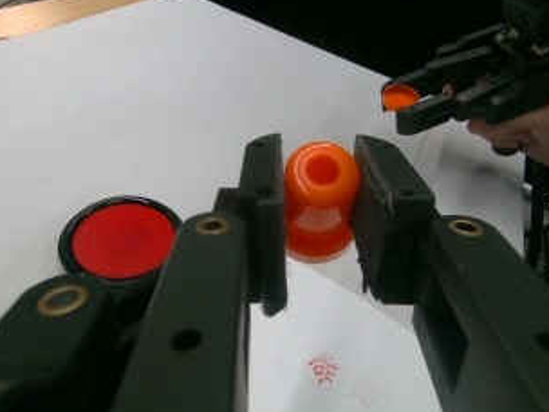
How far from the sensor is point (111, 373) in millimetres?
58

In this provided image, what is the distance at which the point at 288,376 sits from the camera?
20.2cm

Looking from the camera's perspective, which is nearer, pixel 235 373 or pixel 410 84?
pixel 235 373

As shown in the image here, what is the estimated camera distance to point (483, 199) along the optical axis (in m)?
0.346

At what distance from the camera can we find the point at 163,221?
24.3 centimetres

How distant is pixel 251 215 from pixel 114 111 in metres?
0.295

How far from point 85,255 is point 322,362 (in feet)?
0.460

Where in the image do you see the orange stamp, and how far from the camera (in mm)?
[320, 201], 94 mm

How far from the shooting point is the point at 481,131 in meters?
0.311

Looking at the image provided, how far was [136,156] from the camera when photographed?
29.7 centimetres

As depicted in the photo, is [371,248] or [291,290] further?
[291,290]

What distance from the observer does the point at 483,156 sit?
1.311 feet

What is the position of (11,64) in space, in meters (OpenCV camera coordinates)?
(-0.227, -0.123, 0.346)

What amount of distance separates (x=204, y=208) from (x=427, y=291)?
0.701ft

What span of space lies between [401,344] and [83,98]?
308 mm

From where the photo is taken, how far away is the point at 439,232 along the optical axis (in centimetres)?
7.0

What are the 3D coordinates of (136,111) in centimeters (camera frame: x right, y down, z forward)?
(-11.7, -8.0, 33.6)
